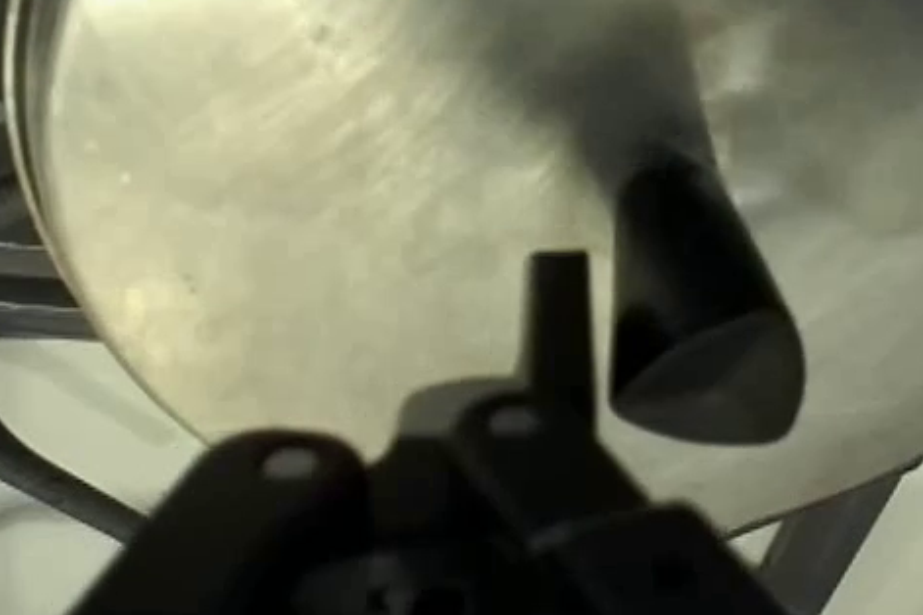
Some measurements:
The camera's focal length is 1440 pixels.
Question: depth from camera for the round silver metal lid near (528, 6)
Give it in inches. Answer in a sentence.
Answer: Seen from the camera, the round silver metal lid near (528, 6) lies at a depth of 6.5 inches.

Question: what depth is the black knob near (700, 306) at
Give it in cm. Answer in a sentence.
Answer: From where the picture was taken, the black knob near (700, 306) is about 15.7 centimeters away.

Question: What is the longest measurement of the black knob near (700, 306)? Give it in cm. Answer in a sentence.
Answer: Judging from the image, the black knob near (700, 306) is about 3.3 centimeters long.

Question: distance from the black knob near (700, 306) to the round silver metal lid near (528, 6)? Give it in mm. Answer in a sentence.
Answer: The round silver metal lid near (528, 6) lies at a distance from the black knob near (700, 306) of about 40 millimeters.

